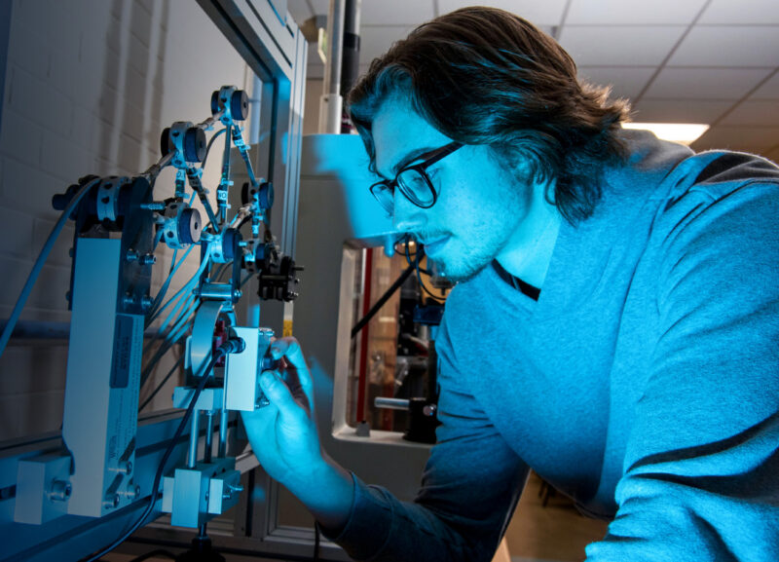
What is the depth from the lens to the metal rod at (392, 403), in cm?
148.3
